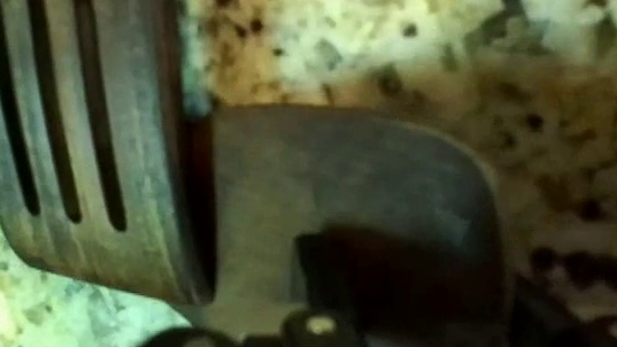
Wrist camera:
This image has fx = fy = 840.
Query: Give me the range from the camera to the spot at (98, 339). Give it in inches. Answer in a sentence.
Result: Seen from the camera, the spot at (98, 339) lies at a depth of 9.5 in.
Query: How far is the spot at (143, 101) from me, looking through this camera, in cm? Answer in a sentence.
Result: The distance from the camera to the spot at (143, 101) is 18.9 cm.
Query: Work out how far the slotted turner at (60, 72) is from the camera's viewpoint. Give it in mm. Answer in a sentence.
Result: The range from the camera to the slotted turner at (60, 72) is 200 mm.
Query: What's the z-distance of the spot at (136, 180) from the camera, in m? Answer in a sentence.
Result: The spot at (136, 180) is at a depth of 0.195 m.
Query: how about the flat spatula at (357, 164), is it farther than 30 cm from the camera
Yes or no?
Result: No.
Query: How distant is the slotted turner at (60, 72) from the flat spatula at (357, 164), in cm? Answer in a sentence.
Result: The actual distance between the flat spatula at (357, 164) and the slotted turner at (60, 72) is close to 8.0 cm.
